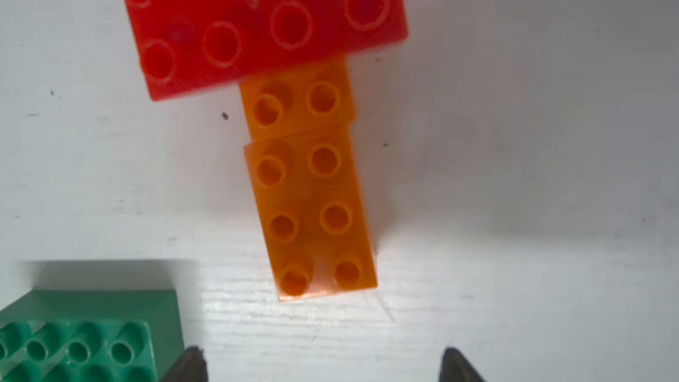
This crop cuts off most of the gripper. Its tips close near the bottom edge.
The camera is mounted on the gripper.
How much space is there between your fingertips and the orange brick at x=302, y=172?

about 4.8 cm

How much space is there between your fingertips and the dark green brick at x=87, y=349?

about 8.5 cm

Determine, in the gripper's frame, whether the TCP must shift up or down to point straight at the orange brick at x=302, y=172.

up

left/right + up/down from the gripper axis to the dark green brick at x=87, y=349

7.8 cm to the left and 2.5 cm down

